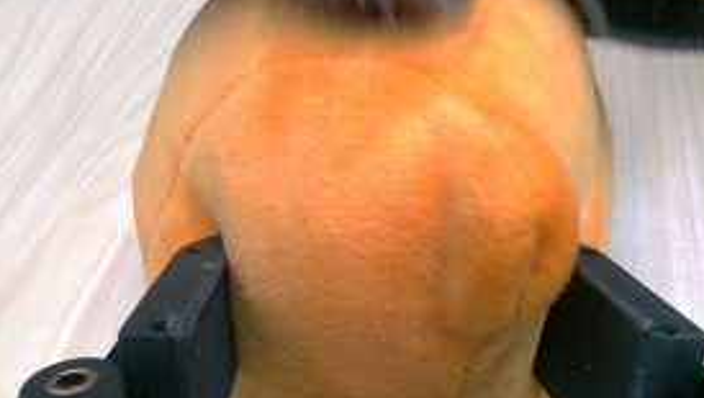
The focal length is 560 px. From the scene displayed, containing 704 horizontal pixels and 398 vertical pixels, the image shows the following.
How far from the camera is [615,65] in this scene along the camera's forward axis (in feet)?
0.81

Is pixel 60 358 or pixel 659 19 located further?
pixel 60 358

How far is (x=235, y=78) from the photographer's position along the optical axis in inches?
3.50

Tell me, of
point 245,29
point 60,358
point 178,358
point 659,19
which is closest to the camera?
point 178,358

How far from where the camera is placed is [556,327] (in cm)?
9.1

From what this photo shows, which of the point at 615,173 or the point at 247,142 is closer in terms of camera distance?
the point at 247,142

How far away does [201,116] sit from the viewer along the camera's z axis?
90 millimetres

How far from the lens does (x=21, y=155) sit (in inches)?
9.93

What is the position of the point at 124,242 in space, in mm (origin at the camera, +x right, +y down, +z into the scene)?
(-88, 17, 211)

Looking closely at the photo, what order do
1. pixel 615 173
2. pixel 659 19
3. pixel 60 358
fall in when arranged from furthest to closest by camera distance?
1. pixel 615 173
2. pixel 60 358
3. pixel 659 19

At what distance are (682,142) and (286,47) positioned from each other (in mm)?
183

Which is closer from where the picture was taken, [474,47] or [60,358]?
[474,47]

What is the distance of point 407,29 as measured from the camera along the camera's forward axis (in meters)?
0.09

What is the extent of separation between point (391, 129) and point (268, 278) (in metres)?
0.03

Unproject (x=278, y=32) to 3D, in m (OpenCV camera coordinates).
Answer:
(-0.012, -0.026, 0.090)

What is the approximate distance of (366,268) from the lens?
0.08 m

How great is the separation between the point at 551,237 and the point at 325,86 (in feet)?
0.12

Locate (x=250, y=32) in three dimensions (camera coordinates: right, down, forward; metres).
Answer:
(-0.017, -0.027, 0.092)

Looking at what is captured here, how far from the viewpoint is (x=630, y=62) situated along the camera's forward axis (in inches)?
9.64

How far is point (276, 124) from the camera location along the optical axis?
83 mm

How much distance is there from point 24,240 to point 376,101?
19.5 centimetres

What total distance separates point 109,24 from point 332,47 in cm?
27.9
